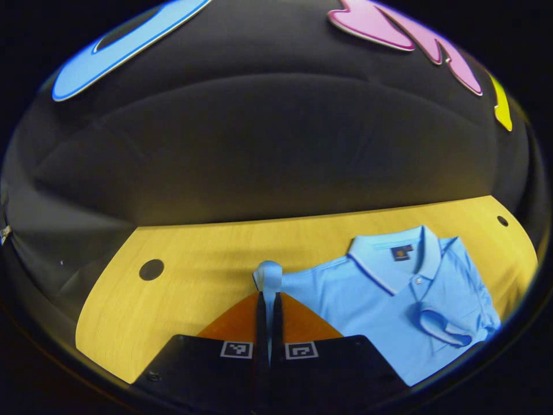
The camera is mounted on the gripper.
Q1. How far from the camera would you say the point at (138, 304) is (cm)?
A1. 18.9cm

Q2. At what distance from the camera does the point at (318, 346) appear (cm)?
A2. 5.9cm

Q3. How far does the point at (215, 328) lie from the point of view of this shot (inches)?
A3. 3.1in

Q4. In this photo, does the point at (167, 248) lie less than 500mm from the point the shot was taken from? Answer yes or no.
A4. yes

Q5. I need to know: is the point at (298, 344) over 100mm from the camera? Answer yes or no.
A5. no

